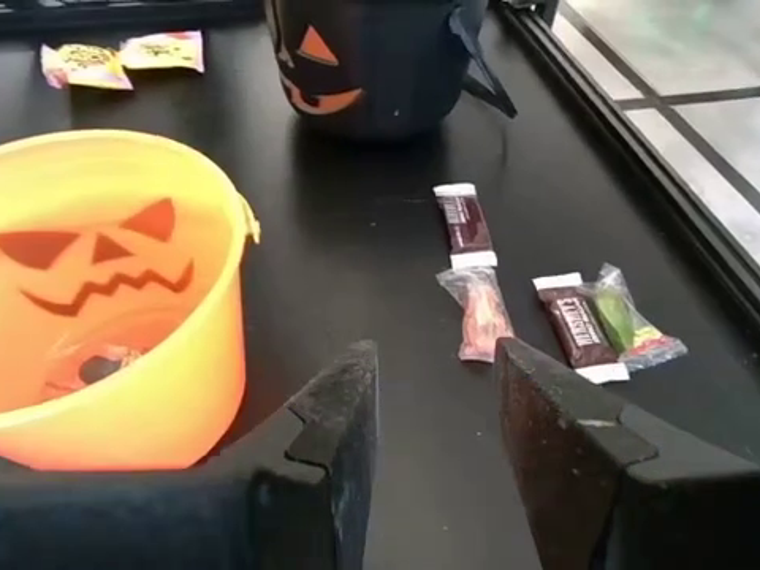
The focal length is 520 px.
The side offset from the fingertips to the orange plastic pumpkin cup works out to 0.175 meters to the left.
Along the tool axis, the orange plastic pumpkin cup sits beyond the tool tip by 0.157 meters.
